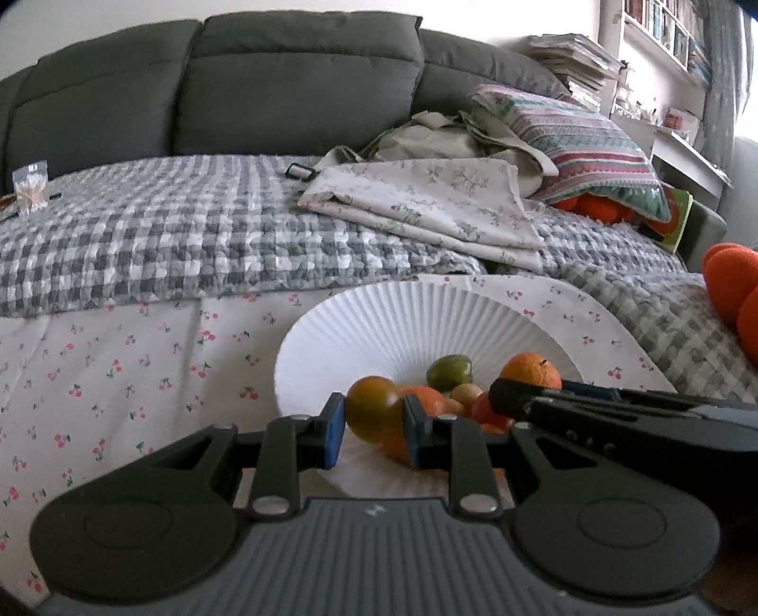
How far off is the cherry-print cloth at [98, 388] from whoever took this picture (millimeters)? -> 214 millimeters
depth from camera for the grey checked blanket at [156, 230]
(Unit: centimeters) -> 32.0 centimeters
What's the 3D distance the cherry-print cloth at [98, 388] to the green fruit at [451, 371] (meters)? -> 0.277 meters
